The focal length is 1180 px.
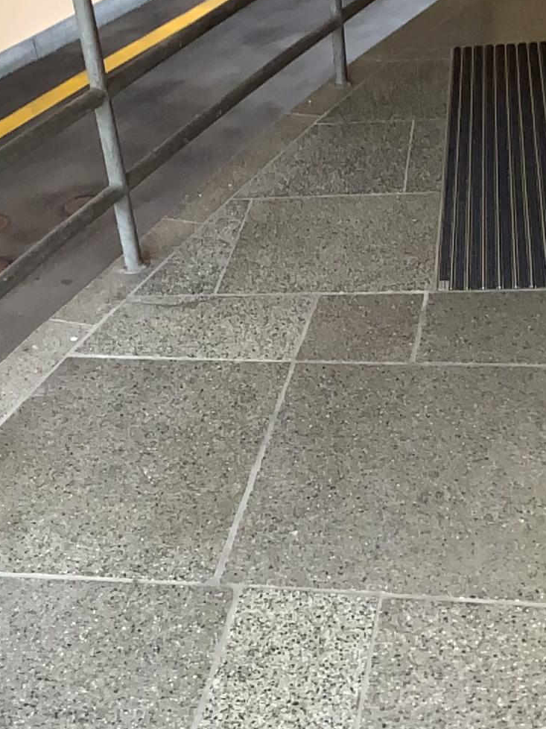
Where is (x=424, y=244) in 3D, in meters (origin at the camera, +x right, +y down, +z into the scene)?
(0.38, -0.30, 2.96)

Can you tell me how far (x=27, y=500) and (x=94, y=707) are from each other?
0.57m

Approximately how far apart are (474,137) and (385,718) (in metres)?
2.14

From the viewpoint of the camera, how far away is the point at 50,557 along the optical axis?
2149 mm

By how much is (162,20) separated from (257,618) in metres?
1.71

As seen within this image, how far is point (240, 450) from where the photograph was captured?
7.69ft

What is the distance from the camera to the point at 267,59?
3.56m

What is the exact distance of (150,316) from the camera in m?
2.84

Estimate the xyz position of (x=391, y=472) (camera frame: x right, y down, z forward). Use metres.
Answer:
(0.22, 0.20, 2.22)

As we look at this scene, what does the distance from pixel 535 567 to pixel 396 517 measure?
0.27 metres

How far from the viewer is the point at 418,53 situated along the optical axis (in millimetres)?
4173

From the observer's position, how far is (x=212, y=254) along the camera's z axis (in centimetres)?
305

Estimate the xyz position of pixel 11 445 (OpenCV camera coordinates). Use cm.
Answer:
(-54, 16, 249)

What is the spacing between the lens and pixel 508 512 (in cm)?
209

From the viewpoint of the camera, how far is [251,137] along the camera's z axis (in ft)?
12.0

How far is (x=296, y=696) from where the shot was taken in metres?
1.80
